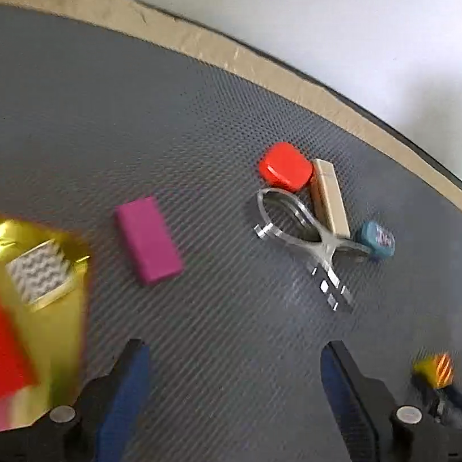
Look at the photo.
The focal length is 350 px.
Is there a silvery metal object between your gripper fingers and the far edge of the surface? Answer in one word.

Yes

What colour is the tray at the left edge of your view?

Shiny gold

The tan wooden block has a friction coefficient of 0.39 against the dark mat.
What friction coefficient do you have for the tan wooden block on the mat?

0.39

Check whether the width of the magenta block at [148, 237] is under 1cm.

no

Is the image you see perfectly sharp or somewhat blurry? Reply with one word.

Blurry

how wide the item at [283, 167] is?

4.7cm

